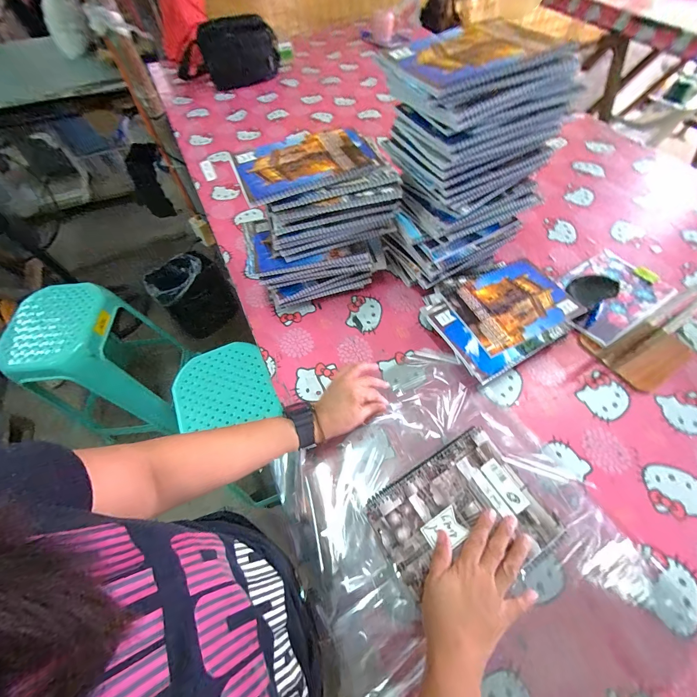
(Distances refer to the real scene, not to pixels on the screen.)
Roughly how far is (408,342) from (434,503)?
0.279m

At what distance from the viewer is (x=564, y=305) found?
20.85 inches

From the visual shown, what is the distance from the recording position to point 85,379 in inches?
37.68

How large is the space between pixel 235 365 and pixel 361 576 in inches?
24.47

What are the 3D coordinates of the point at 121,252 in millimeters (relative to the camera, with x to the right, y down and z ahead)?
(-1603, -680, 2152)

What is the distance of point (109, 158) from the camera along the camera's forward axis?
6.415ft

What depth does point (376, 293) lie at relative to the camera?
64.4 centimetres

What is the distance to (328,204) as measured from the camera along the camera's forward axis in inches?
18.14

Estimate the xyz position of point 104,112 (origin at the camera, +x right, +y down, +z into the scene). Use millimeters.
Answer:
(-1382, -1337, 1729)

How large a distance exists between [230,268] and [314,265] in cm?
27.1

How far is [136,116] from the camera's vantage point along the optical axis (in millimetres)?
1748

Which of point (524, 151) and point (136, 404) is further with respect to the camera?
point (136, 404)

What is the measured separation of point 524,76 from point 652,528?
2.009 feet

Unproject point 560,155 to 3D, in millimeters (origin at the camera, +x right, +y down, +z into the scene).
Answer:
(592, -540, 851)

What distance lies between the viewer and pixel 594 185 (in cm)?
79.8

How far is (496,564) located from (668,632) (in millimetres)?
238

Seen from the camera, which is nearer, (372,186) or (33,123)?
(372,186)

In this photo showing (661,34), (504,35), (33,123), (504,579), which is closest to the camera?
(504,579)

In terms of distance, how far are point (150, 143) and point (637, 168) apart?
7.887 ft

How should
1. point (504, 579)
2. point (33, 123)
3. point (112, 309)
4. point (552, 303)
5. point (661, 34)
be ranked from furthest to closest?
point (33, 123) > point (661, 34) > point (112, 309) > point (552, 303) > point (504, 579)

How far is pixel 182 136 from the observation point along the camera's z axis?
3.311 ft

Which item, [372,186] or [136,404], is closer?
[372,186]

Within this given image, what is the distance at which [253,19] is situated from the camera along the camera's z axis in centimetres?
105.9
